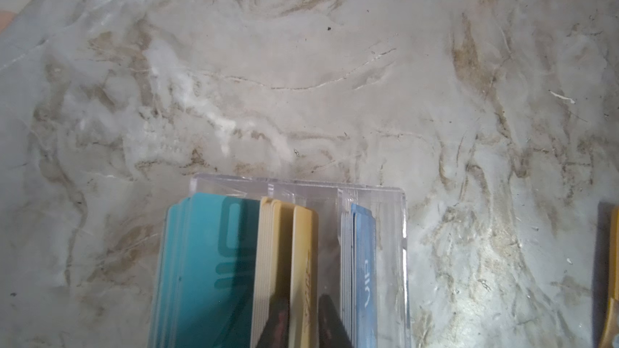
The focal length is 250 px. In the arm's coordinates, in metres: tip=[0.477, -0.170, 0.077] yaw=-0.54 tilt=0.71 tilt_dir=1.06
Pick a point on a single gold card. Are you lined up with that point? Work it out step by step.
Single gold card: pixel (304, 245)
Where the gripper would land, going straight down: (301, 308)
Error right in the image: about 0.001 m
Error up in the image: about 0.024 m
Image right, in the arm's axes = (cos(yaw), sin(yaw)) = (cos(-0.54), sin(-0.54)) = (0.858, -0.514)
Image up, in the arm's axes = (-sin(yaw), cos(yaw)) = (0.514, 0.858)
Move = error right * image right + error up * image up = 0.001 * (0.858, -0.514) + 0.024 * (0.514, 0.858) = (0.013, 0.020) m
Goal = tip + move = (0.477, -0.170) + (0.013, 0.020) = (0.490, -0.150) m
Distance to move = sqrt(0.013^2 + 0.020^2) = 0.024 m
Lined up (within 0.02 m)? 0.024 >= 0.02, so no
